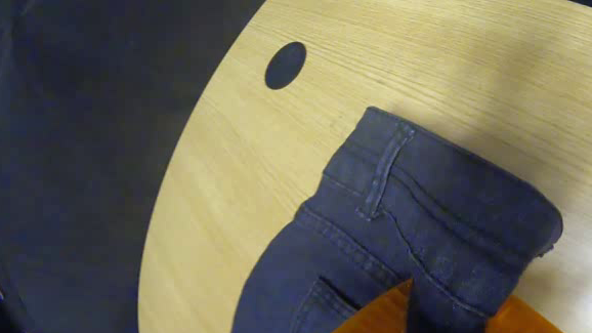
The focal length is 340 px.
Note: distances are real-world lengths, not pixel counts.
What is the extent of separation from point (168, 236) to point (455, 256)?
0.387m

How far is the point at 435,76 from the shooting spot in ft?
0.682

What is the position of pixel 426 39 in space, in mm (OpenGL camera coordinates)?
(94, 113, -222)

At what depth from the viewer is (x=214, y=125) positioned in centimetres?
39.2

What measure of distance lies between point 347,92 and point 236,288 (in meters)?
0.231

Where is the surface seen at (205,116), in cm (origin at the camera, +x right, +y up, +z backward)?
(-12.3, 6.8, -41.5)

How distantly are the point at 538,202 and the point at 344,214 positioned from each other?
0.381 ft

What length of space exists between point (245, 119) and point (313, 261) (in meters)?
0.198

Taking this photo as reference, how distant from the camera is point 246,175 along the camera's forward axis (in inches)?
12.70

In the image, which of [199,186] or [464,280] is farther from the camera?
[199,186]

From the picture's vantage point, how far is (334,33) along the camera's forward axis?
0.970ft

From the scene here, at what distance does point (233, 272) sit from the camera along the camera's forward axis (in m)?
0.310

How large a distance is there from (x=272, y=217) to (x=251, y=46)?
0.244 meters

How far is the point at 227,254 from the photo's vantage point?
31.9 cm

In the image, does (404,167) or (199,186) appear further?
(199,186)

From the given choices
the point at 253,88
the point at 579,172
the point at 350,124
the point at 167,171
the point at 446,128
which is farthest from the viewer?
the point at 167,171

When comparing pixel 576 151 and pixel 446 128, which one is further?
pixel 446 128

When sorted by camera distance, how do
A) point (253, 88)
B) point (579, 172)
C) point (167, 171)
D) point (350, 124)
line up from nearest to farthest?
1. point (579, 172)
2. point (350, 124)
3. point (253, 88)
4. point (167, 171)

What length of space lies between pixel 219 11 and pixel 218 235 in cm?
29.9

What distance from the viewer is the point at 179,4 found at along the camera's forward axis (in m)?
0.338

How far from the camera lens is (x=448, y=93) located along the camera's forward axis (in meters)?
0.198

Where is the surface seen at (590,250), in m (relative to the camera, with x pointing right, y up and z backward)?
(0.147, -0.056, -0.115)

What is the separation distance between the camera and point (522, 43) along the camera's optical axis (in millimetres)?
167
